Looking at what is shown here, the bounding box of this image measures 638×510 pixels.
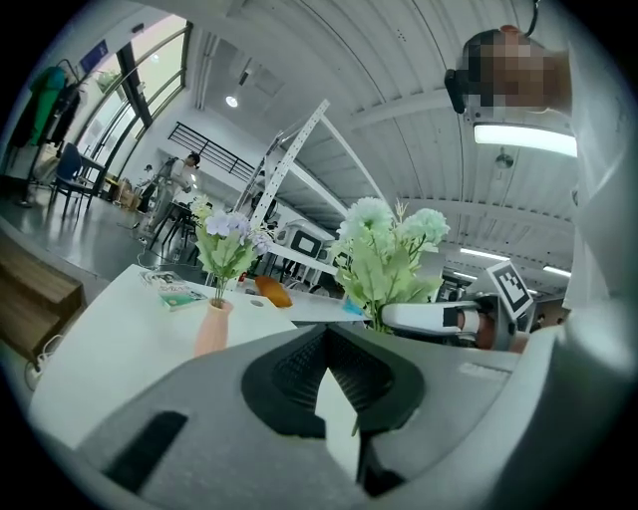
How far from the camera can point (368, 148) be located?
1935 millimetres

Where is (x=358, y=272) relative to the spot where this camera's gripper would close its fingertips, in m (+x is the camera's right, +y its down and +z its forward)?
(0.031, -0.032, 0.055)

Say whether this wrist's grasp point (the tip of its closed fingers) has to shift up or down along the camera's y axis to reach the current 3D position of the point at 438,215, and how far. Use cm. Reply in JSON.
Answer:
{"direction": "up", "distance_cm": 9.4}

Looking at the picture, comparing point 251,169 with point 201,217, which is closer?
point 201,217

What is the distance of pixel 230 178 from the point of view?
462.2cm

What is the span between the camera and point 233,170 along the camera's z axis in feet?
15.242

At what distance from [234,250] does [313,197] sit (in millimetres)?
873

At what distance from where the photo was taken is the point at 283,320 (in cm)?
55.5

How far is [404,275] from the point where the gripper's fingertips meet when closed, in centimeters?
9.1

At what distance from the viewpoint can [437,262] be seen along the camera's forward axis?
14.827ft

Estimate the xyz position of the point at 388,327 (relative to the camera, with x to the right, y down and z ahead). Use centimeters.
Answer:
(6.6, 7.5, 13.7)

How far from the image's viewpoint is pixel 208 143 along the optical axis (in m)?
3.824

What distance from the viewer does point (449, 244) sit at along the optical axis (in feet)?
11.716

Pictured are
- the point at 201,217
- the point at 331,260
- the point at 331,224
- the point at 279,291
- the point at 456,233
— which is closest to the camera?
the point at 201,217

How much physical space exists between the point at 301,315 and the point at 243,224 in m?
0.896

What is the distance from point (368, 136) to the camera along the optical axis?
5.667ft

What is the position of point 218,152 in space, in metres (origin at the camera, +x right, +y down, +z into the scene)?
(-3.736, -3.613, 4.145)

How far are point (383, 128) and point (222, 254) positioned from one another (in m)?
2.241

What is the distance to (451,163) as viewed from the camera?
1.498 metres

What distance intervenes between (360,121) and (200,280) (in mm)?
2686

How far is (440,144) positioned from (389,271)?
7.472ft

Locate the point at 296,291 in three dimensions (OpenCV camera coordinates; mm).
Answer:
(-297, 423, 1631)

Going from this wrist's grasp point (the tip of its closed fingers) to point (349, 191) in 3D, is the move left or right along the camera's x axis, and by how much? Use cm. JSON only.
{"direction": "right", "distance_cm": 27.8}

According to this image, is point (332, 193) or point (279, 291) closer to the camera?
point (279, 291)

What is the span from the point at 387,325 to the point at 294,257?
2.425 feet

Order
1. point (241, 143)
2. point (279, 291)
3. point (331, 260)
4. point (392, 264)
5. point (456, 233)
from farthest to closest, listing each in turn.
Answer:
point (241, 143) > point (456, 233) > point (331, 260) > point (279, 291) > point (392, 264)

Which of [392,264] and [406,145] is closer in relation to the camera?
[392,264]
